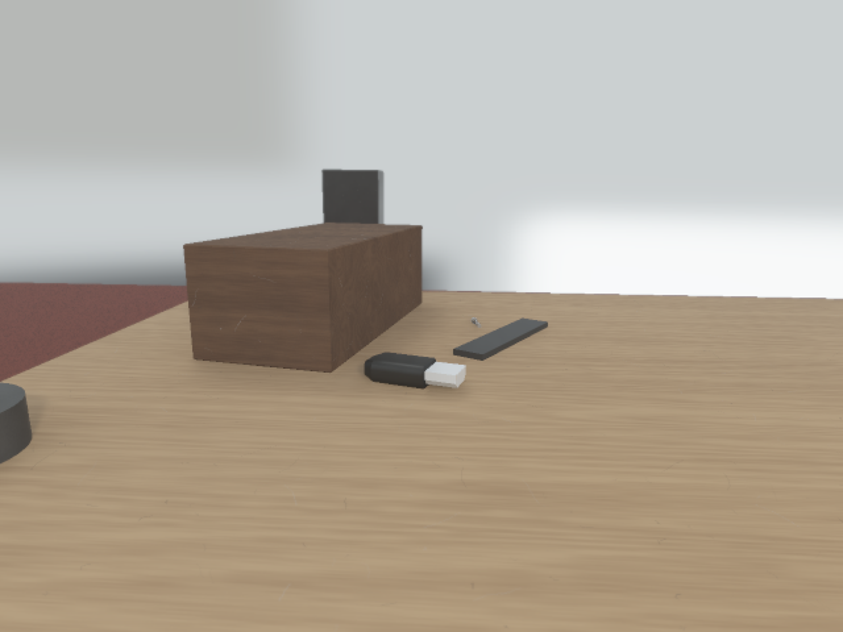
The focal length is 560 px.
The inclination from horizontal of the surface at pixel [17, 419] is 90°.
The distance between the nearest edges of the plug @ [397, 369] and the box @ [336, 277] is 0.02 metres.
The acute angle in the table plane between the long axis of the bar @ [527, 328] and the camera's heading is 34°.
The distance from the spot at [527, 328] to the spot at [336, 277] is 0.15 metres.
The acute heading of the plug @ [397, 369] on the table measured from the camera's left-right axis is 21°.
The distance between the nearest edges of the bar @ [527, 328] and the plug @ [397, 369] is 0.04 metres.
